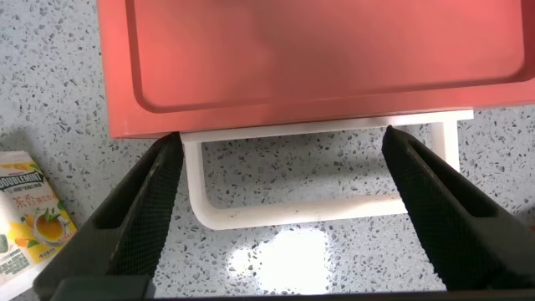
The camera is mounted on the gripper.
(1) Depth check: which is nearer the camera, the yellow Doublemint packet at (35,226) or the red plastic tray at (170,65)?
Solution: The red plastic tray.
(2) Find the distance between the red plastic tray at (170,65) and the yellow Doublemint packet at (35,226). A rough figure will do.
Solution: 13 cm.
